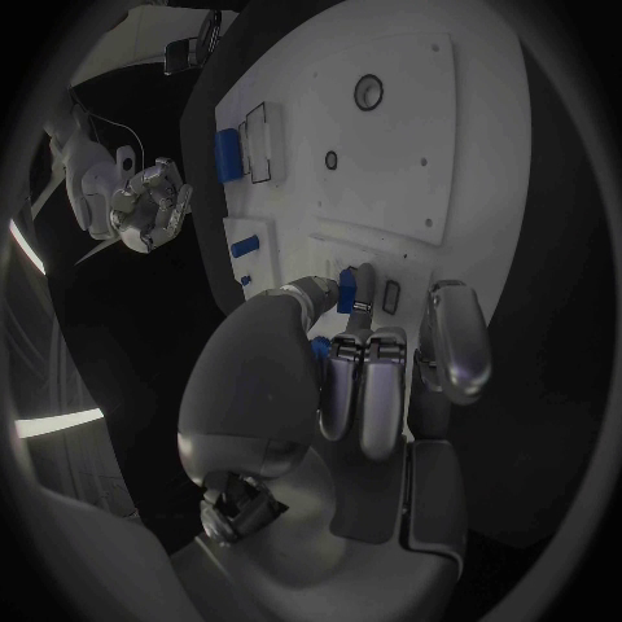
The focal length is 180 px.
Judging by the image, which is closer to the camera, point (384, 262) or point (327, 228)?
point (384, 262)

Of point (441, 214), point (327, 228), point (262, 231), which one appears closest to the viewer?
point (441, 214)

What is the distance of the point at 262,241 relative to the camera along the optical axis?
220mm

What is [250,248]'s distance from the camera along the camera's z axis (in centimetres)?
21.9

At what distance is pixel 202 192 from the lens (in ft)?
1.20

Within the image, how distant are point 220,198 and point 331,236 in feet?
0.93

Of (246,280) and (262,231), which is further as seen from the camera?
(246,280)

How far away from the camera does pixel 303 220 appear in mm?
175

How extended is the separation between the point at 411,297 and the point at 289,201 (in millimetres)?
146

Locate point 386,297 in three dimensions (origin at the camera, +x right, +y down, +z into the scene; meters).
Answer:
(0.059, -0.009, 0.133)

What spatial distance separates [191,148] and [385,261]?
0.57 meters

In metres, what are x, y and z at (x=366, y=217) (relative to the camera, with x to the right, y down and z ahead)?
(0.039, -0.057, 0.119)

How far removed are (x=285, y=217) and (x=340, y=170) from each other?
0.297 feet

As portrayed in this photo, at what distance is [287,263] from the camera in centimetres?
22.2

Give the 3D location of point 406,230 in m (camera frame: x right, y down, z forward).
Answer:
(0.062, -0.044, 0.103)

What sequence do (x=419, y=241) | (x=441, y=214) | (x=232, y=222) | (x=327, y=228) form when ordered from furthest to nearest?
1. (x=232, y=222)
2. (x=327, y=228)
3. (x=419, y=241)
4. (x=441, y=214)

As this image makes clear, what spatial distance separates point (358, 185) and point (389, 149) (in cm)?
3.2

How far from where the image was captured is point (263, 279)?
0.25m

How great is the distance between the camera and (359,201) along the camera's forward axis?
0.12m

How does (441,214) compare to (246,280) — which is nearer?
(441,214)

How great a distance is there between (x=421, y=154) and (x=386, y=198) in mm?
34

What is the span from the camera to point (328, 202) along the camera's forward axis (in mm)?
137

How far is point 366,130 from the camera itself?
9.1 cm
